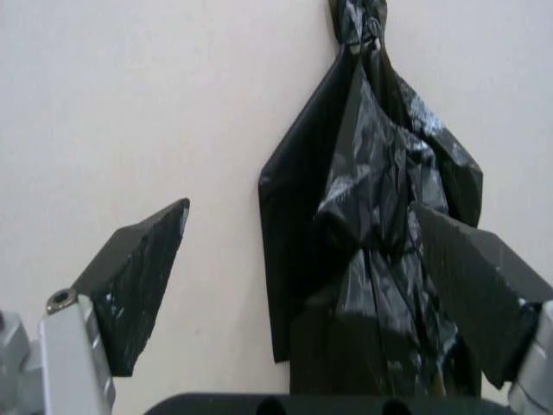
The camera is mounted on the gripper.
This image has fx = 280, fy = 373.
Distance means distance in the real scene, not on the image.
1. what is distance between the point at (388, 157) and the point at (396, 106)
71 mm
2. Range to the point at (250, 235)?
391 mm
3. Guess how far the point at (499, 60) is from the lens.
473 mm
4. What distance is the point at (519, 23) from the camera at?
470 mm
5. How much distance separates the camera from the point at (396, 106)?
347 mm
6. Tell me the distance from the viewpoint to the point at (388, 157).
308 mm
